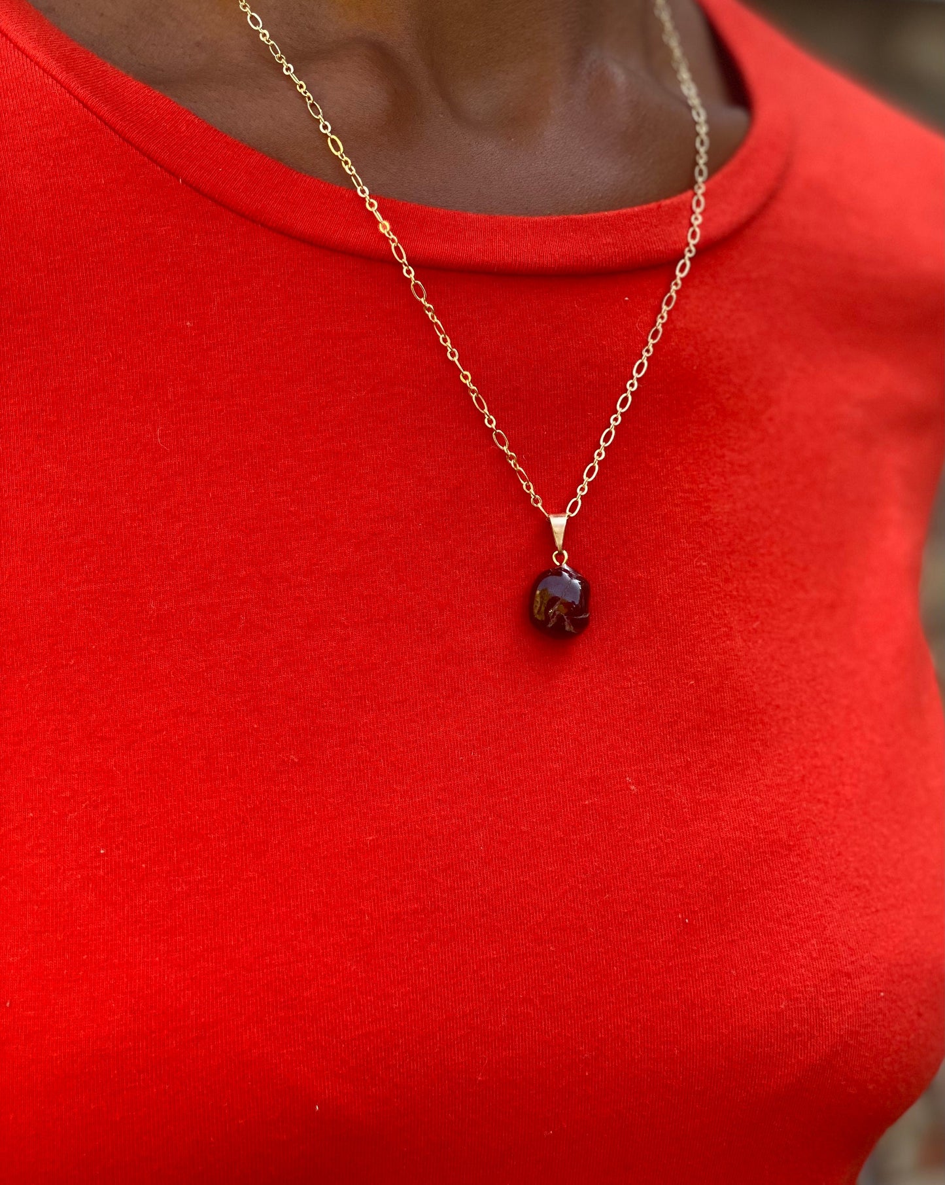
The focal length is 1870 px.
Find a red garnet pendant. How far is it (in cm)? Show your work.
Position in the image: (559, 593)
Opposite edges: (559, 514), (559, 636)
Size in pixels = 636 - 514 = 122 px
Physical size ≈ 2.6 cm
Distance from the camera = focal length × physical size / size in pixels = 1870 × 2.6 / 122 = 39.9 cm
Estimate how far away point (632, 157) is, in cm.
45.5
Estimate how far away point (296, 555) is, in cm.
38.9
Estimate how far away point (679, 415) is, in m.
0.431
